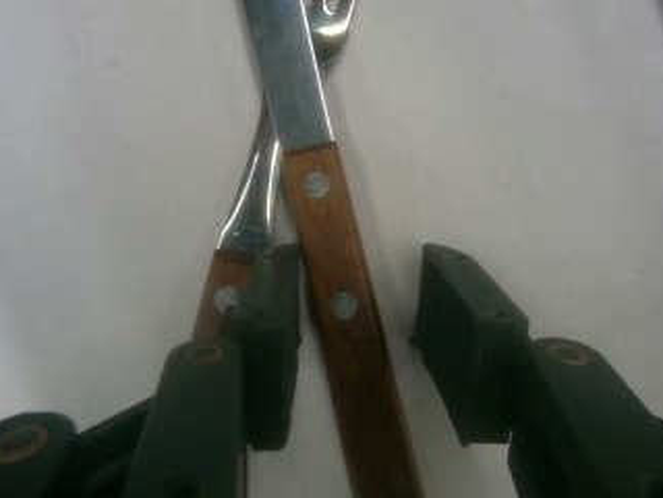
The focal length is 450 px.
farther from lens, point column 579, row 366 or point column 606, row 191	Point column 606, row 191.
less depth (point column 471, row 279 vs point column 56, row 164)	Point column 471, row 279.
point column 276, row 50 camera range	11.1 cm.
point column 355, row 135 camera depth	11.3 cm.
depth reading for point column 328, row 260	9.0 cm.
